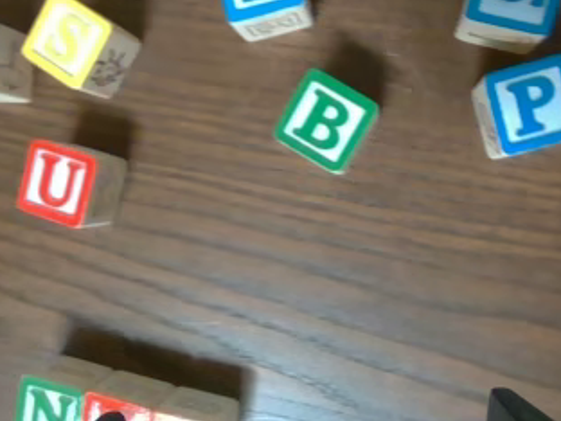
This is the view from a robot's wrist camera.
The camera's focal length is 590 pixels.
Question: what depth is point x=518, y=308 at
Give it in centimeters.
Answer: 23.9 centimeters

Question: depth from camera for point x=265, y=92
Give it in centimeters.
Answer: 25.4 centimeters

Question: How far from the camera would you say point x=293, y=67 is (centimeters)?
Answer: 25.1 centimeters

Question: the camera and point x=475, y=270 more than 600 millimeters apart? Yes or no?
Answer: No

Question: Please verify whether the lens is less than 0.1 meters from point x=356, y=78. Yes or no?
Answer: No

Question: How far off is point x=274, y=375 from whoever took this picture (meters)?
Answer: 0.259 meters

